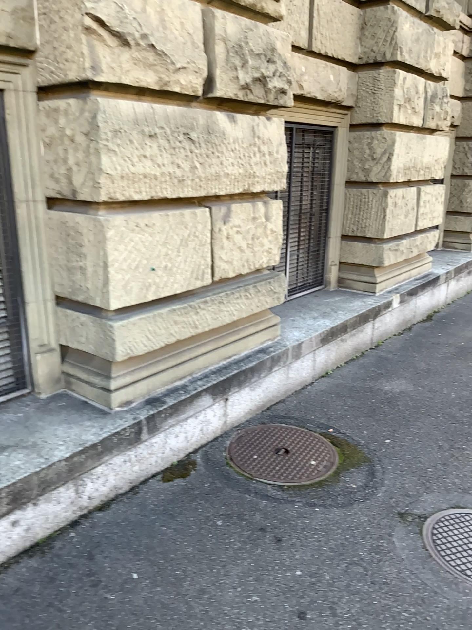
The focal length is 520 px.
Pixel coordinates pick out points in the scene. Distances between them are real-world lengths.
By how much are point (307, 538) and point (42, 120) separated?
7.32 feet

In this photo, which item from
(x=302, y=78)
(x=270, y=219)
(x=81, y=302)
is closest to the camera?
(x=81, y=302)

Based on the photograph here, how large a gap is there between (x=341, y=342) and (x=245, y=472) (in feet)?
6.48

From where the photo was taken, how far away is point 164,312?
284 centimetres

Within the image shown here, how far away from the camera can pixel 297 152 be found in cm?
480

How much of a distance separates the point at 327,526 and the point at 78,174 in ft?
6.43

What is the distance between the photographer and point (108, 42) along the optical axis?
2283 mm

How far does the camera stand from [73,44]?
2.21 metres

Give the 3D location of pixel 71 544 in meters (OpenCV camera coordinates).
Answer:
(-0.70, 1.00, 2.22)

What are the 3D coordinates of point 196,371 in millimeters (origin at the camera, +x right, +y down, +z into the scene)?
(-232, 384, 3166)

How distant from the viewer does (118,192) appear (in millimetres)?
2459

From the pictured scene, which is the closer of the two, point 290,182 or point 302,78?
point 302,78

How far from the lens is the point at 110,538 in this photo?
7.41 feet

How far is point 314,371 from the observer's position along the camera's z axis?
4082 millimetres

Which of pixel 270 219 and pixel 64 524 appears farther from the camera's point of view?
pixel 270 219

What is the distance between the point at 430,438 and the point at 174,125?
7.75 ft

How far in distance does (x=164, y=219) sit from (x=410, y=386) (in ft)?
7.74

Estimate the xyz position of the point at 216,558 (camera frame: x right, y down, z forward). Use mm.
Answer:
(-78, 1047, 2191)

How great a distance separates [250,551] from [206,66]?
2395 millimetres

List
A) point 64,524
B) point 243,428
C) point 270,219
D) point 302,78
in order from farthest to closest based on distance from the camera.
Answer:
point 302,78 > point 270,219 > point 243,428 > point 64,524

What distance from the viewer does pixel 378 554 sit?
227 centimetres

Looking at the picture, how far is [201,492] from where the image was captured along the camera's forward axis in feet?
8.59

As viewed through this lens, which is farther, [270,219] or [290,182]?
[290,182]
